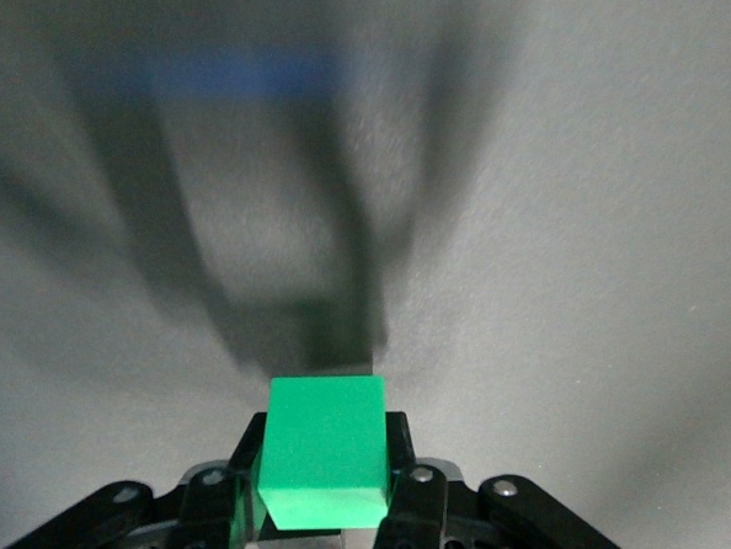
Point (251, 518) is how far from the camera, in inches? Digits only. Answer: 4.9
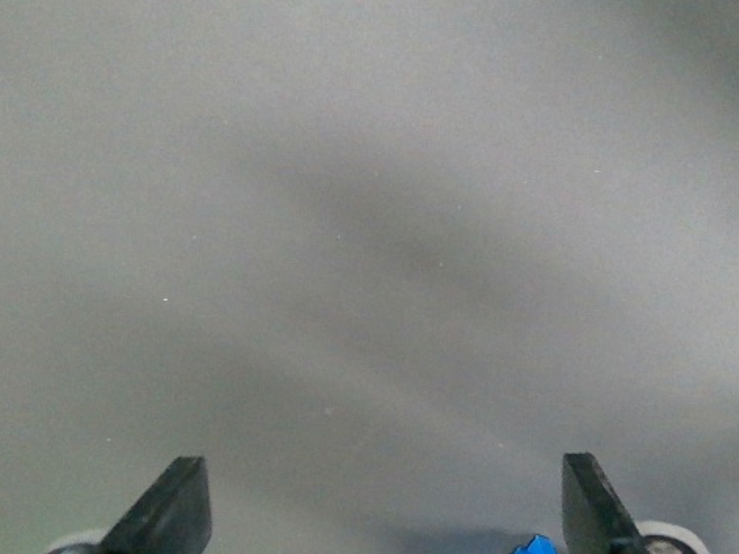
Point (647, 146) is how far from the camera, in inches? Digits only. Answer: 17.0
